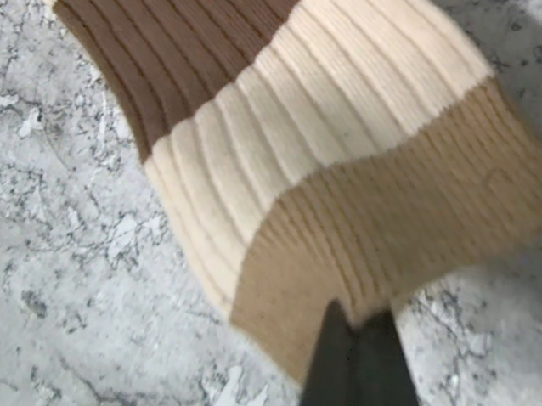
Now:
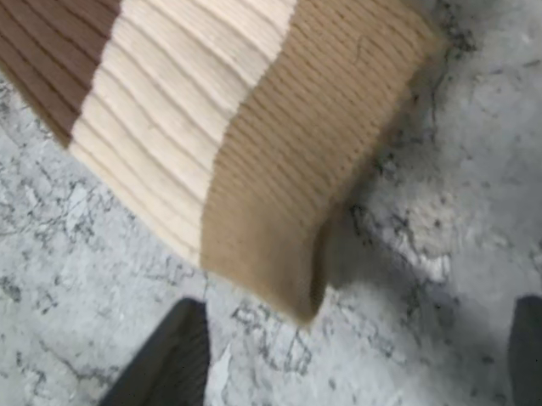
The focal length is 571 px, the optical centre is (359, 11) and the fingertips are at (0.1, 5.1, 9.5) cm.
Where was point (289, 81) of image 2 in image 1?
[394, 171]
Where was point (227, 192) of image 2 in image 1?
[276, 238]
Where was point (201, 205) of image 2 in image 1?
[245, 248]
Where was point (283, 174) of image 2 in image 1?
[352, 243]
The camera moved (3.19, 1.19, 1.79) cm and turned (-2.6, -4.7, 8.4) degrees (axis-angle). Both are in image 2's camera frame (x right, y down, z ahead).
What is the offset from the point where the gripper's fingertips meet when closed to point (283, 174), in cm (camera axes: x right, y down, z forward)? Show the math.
In image 1: (352, 243)
Lens distortion: small
Corrected for the turn = (352, 243) rotated by (2.6, 4.7, -8.4) degrees = (430, 210)
Parallax in x = 430 - 283 = 147 px
Pixels from centre = 430 - 359 = 71 px
Depth = (focal length * move right - pixels from centre * move ahead) / parallax = (571 * 3.19 - 71 * 1.79) / 147 = (1821.49 - 127.09) / 147 = 1694.4 / 147 = 11.5 cm
Right of the camera ≈ -1.5 cm
Down from the camera ≈ 3.1 cm
Offset = (right, down, depth) - fingertips = (-1.5, 3.1, 11.5) - (0.1, 5.1, 9.5) = (-1.6, -2.0, 2.0) cm
Would the fingertips close on that exact spot? no
